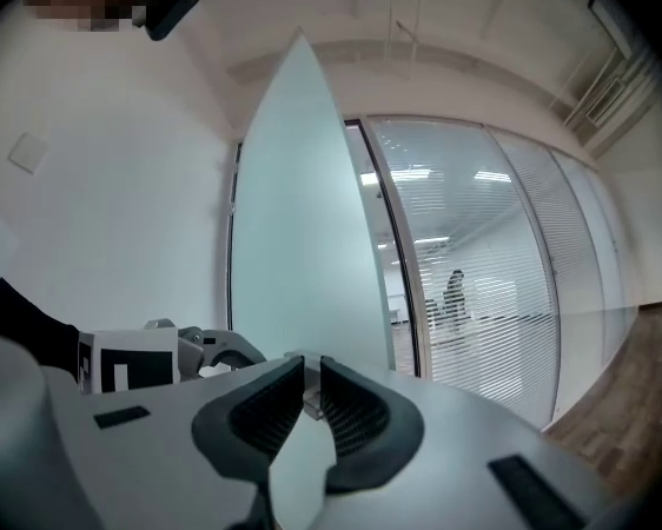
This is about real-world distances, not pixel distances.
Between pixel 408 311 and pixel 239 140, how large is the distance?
62.39 inches

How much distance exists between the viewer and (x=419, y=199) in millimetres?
914

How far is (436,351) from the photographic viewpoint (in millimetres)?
725

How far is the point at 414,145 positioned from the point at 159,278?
1524 mm

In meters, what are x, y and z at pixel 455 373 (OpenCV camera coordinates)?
(0.609, 0.515, 0.696)

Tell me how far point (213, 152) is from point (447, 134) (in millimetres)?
1577

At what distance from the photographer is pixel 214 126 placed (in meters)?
0.787

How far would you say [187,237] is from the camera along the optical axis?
2.039 ft

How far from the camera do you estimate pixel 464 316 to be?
763mm

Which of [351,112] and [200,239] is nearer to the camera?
[200,239]

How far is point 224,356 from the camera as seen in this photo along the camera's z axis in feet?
0.539

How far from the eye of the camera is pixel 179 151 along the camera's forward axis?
0.545 m

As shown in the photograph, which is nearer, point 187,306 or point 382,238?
point 187,306

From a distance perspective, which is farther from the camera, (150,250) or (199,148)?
(199,148)

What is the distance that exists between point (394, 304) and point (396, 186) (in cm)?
63.4

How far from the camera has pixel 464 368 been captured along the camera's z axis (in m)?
0.701

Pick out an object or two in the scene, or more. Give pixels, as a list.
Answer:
- door [303, 238]

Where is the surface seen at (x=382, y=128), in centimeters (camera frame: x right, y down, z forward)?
(37.1, -94.2, 106.3)
